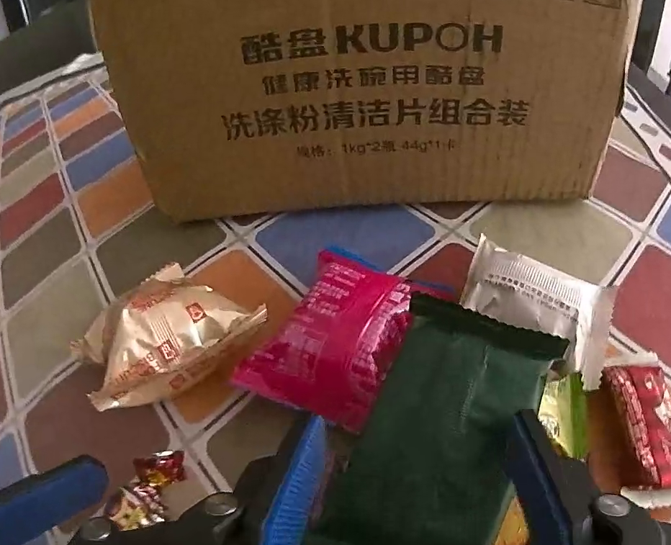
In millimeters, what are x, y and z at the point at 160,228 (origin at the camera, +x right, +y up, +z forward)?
(-101, 26, 242)

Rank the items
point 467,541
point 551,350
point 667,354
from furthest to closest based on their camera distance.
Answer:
point 667,354
point 551,350
point 467,541

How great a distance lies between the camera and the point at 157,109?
0.591 feet

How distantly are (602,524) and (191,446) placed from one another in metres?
0.138

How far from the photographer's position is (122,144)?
33.3 centimetres

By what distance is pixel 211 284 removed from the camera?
20.5 cm

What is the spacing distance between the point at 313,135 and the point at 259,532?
15.9cm

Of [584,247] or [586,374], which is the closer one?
[586,374]

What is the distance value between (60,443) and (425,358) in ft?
0.523

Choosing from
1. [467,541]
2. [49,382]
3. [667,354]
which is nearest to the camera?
[467,541]

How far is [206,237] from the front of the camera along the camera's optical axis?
229 mm

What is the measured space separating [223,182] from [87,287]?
0.319 ft

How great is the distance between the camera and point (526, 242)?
0.643 ft

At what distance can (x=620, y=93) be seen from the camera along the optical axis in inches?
6.14

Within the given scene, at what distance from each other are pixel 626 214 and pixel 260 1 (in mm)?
207

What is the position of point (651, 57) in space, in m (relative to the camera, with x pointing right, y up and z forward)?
(1.850, 1.387, 1.975)

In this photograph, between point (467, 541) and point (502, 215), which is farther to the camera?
point (502, 215)

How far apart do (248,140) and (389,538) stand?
0.166 meters

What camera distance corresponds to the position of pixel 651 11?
1.900 m

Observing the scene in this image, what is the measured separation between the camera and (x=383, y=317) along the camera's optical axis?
144 millimetres

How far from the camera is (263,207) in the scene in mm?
223

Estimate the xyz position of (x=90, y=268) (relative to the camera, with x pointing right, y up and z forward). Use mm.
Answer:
(-143, 5, 230)

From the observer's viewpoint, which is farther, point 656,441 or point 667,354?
point 667,354
